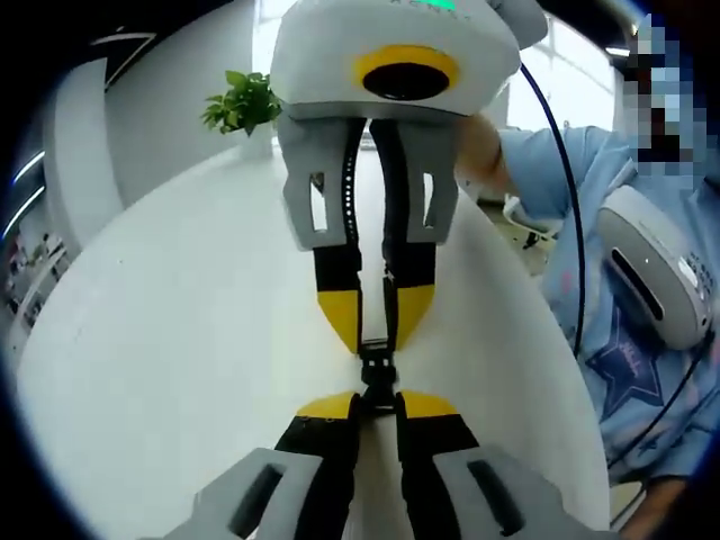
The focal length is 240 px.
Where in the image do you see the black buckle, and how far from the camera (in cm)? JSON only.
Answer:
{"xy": [378, 378], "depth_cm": 12.5}

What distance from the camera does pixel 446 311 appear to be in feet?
0.56

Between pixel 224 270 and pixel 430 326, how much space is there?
203 millimetres

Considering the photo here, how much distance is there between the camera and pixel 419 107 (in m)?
0.07

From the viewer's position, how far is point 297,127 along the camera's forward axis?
0.08 meters

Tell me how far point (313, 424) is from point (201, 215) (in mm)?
416

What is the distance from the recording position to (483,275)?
204 mm

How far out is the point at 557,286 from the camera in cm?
20.6

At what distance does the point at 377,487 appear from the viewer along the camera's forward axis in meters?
0.08

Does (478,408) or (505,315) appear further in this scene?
(505,315)

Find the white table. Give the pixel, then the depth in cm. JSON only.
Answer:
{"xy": [169, 338], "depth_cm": 14.5}

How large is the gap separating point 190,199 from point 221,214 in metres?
0.22

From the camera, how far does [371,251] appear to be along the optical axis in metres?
0.23

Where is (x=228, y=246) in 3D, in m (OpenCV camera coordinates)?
(-0.168, -0.042, 0.245)

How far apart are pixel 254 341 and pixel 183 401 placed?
7.2 cm

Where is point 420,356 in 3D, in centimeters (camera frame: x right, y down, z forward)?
(3.1, 4.6, 14.4)

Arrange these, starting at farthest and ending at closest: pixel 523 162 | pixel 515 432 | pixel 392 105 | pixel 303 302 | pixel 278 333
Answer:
pixel 523 162
pixel 303 302
pixel 278 333
pixel 515 432
pixel 392 105

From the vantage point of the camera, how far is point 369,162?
0.51m
